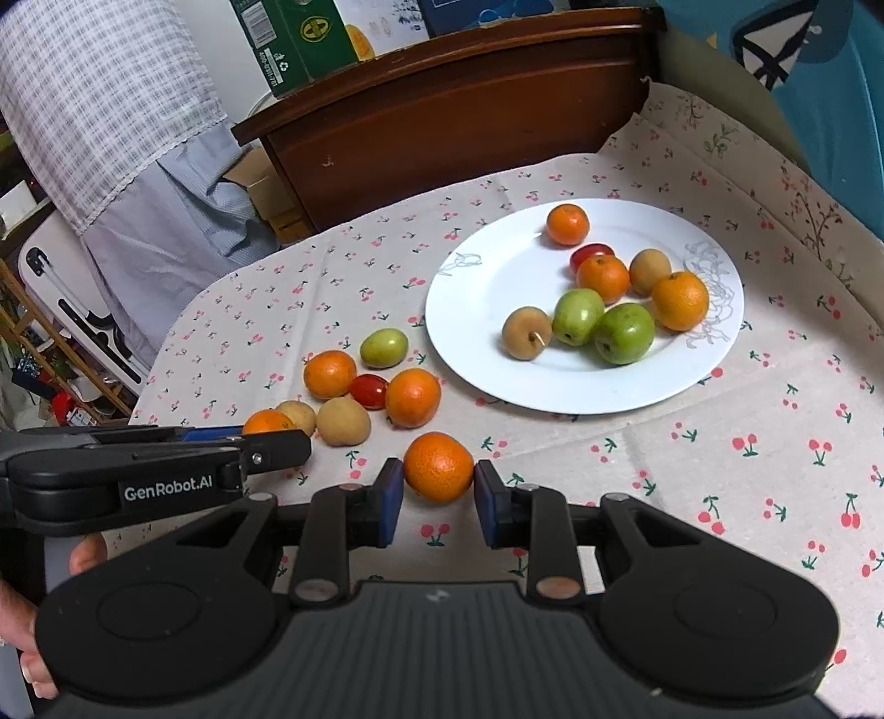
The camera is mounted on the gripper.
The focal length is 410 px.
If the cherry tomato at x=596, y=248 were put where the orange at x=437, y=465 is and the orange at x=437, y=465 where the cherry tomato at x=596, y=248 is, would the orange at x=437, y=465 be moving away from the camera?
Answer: Yes.
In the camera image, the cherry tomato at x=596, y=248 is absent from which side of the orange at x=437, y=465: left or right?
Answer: Left.
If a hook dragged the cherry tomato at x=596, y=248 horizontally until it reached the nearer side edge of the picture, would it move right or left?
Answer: Right.
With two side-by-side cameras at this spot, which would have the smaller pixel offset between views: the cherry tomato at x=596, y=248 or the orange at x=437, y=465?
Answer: The cherry tomato.
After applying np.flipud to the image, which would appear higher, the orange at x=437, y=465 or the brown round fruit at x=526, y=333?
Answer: The orange.
